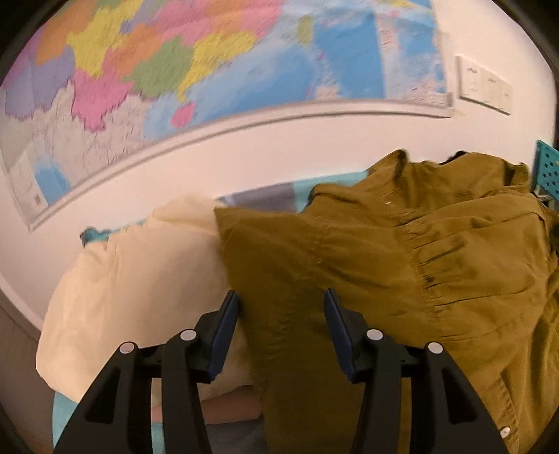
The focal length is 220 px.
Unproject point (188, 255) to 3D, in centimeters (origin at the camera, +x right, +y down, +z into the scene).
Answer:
(-7.6, 1.5, 17.1)

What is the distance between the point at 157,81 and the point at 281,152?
196 mm

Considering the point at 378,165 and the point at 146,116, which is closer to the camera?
the point at 146,116

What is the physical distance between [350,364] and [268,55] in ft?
0.95

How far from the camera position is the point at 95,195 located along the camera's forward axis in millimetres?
258

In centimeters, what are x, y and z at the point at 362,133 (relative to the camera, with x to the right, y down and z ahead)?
(11.8, -14.7, 26.1)

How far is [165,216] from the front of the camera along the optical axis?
223 millimetres

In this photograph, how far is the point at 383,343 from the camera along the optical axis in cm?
6.9

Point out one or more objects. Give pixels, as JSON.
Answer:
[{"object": "light switch plate", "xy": [486, 86]}, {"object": "big colourful wall map", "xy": [147, 70]}]

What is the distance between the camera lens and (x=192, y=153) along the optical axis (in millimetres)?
255

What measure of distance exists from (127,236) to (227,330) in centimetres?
18.5

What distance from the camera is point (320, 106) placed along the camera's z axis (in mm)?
235

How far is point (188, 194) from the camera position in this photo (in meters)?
0.29

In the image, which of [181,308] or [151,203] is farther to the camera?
[151,203]

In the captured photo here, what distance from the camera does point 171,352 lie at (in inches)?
2.51

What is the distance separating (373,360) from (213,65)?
29.8 centimetres

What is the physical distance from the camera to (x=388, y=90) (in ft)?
0.72

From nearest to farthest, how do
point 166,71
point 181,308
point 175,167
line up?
point 181,308 → point 166,71 → point 175,167
